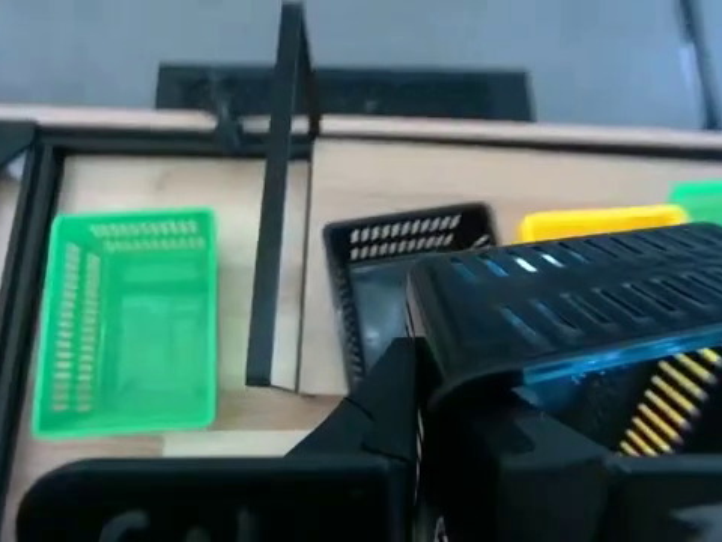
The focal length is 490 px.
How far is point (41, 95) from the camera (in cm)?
135.4
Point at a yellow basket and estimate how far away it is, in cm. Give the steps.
Pixel: (552, 225)
Edge pixels: (519, 229), (684, 209)
Apparent size = sqrt((684 - 519)**2 + (229 - 209)**2) = 166 px
True size ~ 11.3 cm
Depth = focal length * true size / apparent size = 490 * 11.3 / 166 = 33.4 cm
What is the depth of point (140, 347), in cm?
38.0
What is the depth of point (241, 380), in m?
0.380
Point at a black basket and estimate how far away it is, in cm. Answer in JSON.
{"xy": [375, 246], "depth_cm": 34.5}
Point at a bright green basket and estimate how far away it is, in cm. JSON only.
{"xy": [128, 322], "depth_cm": 38.4}
